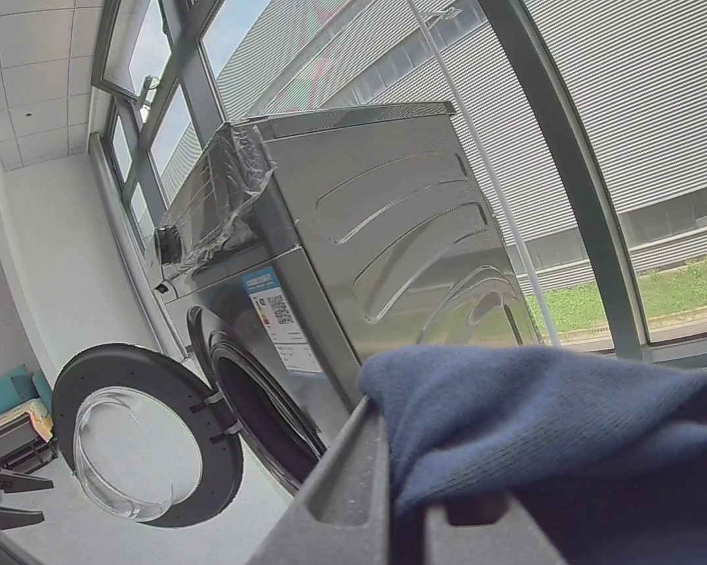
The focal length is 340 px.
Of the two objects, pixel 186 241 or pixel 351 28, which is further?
pixel 351 28

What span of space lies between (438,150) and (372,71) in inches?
27.53

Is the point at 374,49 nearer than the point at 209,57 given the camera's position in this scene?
Yes

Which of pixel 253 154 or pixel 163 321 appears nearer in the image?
pixel 253 154

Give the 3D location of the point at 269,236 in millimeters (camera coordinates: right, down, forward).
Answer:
(-70, -36, 281)

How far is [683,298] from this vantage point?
67.1cm

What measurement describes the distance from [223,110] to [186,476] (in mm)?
1688

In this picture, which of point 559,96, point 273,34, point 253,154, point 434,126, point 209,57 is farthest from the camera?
point 209,57

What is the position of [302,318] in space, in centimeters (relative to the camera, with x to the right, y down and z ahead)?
(-4.3, 3.1, 29.2)

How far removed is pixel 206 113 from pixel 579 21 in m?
1.709

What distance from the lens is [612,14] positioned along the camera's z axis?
47.4cm

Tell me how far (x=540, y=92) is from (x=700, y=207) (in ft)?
1.630

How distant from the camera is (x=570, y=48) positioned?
1.898ft

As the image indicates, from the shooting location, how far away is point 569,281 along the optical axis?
839 millimetres

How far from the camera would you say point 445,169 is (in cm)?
45.8

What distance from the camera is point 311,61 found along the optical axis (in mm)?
1118

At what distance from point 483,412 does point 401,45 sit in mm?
1063

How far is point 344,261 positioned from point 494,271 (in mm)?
279

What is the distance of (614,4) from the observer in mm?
459

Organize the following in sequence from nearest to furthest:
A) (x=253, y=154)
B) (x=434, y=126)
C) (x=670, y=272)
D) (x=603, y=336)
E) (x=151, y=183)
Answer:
(x=253, y=154) → (x=434, y=126) → (x=670, y=272) → (x=603, y=336) → (x=151, y=183)

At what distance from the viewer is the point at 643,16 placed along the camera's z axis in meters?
0.432

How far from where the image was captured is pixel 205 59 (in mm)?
1594

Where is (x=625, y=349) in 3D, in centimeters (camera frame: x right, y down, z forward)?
(66.1, 19.7, 70.3)
